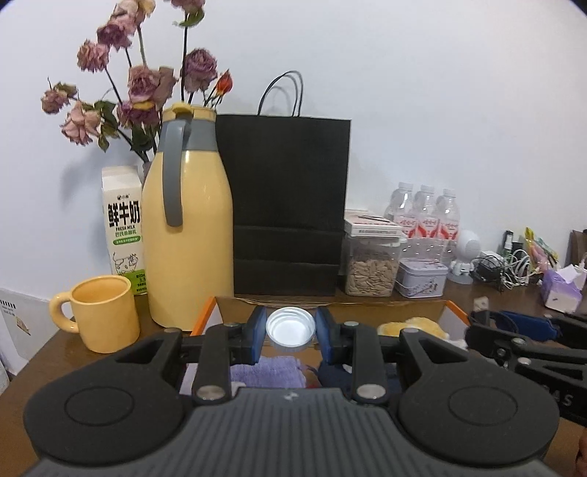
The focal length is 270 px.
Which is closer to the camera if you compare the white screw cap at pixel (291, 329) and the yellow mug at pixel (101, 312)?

the white screw cap

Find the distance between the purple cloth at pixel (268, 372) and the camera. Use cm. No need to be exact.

26cm

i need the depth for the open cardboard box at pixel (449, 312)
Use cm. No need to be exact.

33cm

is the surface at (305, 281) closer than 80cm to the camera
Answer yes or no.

yes

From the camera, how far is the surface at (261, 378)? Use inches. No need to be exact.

10in

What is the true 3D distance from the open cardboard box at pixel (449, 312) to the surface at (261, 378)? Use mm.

269mm

